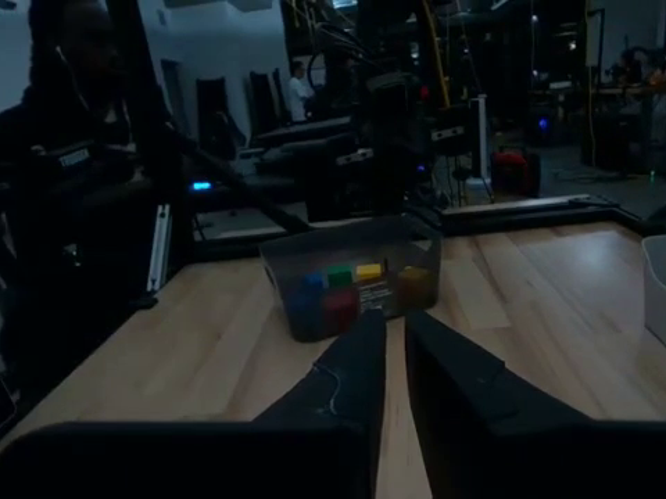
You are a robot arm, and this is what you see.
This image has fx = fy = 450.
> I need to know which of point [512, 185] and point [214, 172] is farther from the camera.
point [512, 185]
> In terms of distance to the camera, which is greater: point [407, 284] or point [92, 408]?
point [407, 284]
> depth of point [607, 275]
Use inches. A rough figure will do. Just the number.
21
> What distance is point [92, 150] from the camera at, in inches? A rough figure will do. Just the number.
30
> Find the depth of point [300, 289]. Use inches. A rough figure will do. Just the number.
18
